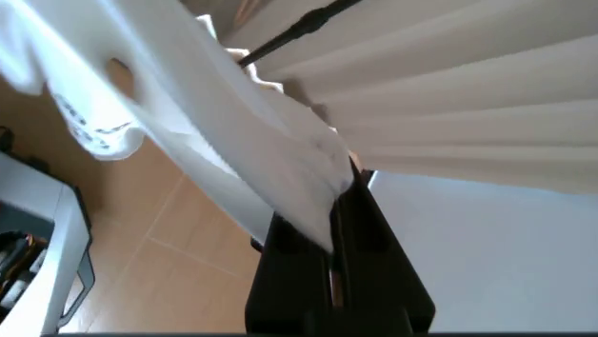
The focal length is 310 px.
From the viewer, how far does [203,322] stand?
1.345m

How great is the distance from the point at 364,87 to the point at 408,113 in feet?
0.609

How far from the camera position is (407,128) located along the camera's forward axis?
122.4cm

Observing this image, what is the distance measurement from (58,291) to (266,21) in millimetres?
1027

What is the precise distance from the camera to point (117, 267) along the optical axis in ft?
3.786

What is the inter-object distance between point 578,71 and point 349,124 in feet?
2.926

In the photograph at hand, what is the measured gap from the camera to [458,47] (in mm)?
727

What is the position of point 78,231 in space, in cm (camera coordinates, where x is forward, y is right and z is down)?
(85.8, -62.0, 17.9)

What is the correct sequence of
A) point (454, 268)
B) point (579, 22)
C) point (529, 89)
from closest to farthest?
point (579, 22)
point (529, 89)
point (454, 268)

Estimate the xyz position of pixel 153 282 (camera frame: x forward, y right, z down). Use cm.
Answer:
(122.7, -58.1, 45.8)

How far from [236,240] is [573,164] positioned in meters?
1.241

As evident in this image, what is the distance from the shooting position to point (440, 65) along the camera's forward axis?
80.2 centimetres

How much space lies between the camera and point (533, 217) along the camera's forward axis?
40.61 inches

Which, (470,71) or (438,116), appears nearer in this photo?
(470,71)

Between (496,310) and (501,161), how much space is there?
0.497 m

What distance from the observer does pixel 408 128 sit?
3.974 ft

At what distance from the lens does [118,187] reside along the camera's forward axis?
1.132 metres

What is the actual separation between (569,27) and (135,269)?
1441 mm

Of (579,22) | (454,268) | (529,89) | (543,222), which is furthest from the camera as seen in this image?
(454,268)

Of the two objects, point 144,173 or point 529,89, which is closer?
point 529,89

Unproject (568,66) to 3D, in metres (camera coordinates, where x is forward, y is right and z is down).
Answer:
(0.616, 0.541, -0.205)

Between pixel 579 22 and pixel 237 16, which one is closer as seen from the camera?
pixel 579 22

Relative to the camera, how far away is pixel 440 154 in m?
1.275
